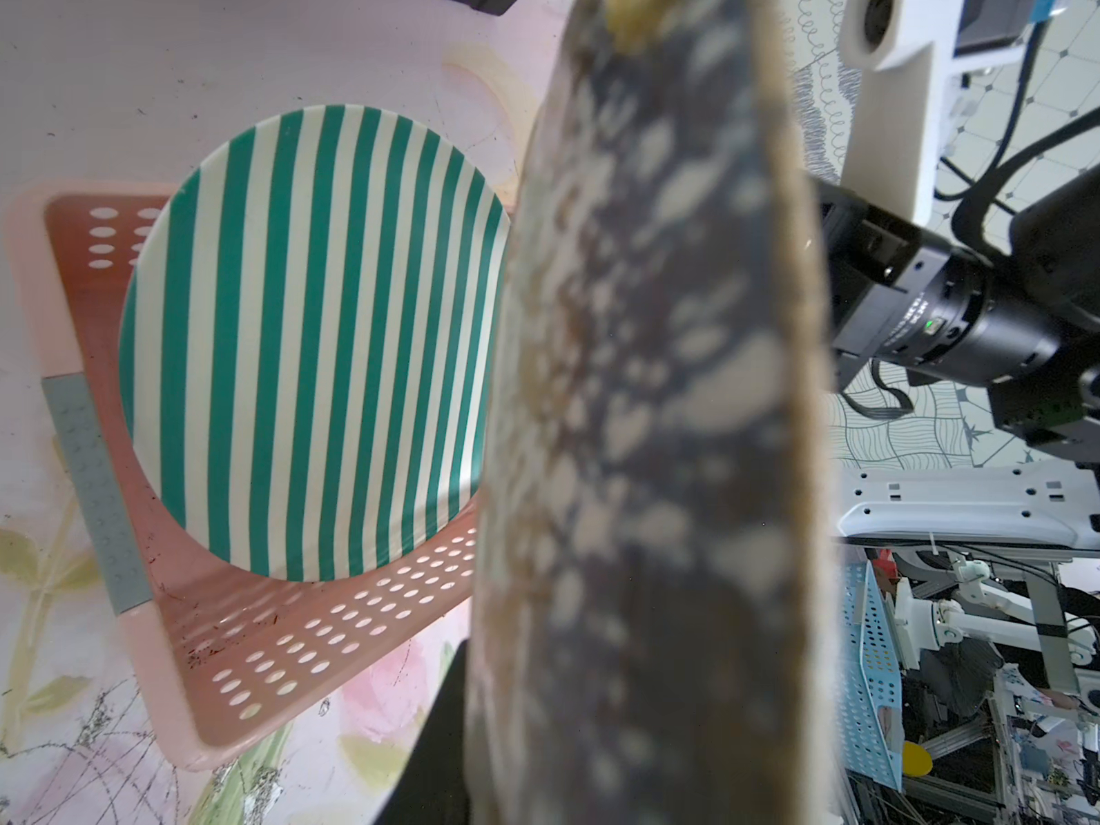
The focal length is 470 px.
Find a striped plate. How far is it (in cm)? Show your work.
Location: (306, 328)
Edges: (280, 577), (334, 106)
Size in pixels = √((334 − 280)² + (577 − 106)²) = 474 px
Physical size ≈ 22.4 cm
Depth = focal length × physical size / size in pixels = 470 × 22.4 / 474 = 22.2 cm
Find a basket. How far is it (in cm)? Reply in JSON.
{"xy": [242, 645], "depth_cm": 24.4}
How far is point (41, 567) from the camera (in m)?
0.203
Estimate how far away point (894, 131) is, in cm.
19.3
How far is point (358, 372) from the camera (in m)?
0.261
